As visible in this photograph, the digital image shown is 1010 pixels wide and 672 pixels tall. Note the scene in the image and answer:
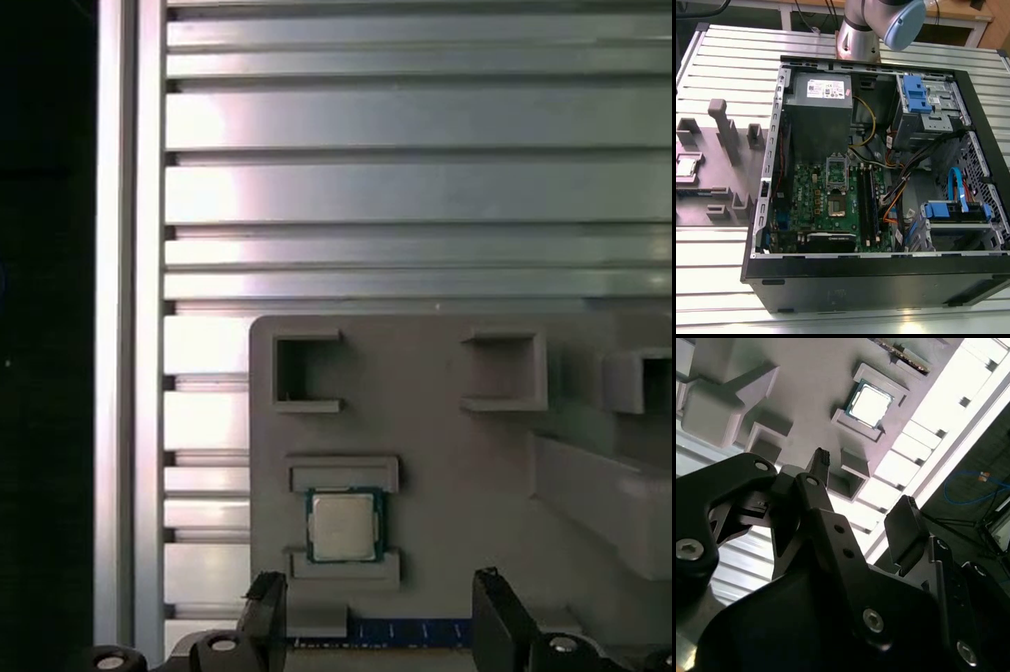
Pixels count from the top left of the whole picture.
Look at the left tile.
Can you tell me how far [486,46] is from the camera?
1.091 feet

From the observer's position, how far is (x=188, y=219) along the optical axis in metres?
0.333

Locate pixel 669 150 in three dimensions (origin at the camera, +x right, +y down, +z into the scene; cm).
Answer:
(17.7, -9.9, 32.8)

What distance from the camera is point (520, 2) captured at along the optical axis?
333 millimetres

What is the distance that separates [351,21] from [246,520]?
272 millimetres

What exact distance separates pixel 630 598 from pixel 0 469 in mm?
1202

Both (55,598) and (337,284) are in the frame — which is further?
(55,598)

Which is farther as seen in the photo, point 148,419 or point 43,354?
point 43,354

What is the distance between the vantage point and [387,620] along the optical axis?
0.308 m

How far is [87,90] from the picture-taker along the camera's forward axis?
1.229m

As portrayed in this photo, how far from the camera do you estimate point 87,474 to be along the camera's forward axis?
1192 mm

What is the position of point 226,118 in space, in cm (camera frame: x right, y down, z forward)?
(-5.9, -11.6, 33.5)

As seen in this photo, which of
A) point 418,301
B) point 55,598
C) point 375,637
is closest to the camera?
point 375,637

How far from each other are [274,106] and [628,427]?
25.0 cm

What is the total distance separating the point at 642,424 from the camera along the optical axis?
1.026 ft

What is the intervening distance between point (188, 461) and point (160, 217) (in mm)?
131

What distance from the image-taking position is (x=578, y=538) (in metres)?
0.310
